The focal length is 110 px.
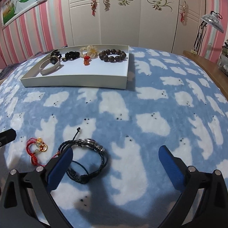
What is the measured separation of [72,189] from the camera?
4.38 inches

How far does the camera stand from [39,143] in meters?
0.15

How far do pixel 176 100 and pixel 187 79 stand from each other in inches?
5.42

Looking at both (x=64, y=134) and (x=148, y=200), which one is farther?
(x=64, y=134)

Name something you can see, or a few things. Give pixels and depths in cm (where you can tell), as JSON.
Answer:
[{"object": "dark bead bracelet", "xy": [113, 55]}, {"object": "black braided bracelet", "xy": [88, 157]}, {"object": "lamp", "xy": [211, 19]}, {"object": "wooden desk", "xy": [220, 73]}, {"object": "white tray", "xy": [73, 81], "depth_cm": 22.8}, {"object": "watch", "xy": [50, 65]}]

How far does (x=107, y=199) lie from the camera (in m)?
0.11

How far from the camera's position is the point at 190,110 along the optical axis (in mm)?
196

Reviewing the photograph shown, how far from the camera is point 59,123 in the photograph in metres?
0.18

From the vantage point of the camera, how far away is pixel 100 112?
0.19 m

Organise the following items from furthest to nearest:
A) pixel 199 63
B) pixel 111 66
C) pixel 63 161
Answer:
pixel 199 63 > pixel 111 66 > pixel 63 161

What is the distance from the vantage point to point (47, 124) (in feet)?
0.57

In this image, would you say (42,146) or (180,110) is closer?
(42,146)

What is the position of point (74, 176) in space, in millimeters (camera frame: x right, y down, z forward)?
(-53, 83, 118)

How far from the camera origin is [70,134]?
0.539ft

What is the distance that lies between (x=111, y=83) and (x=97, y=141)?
4.96 inches

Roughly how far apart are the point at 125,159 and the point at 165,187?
0.07 metres

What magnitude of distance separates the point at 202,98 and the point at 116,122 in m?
0.25

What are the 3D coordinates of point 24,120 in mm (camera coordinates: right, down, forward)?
(-202, 13, 181)
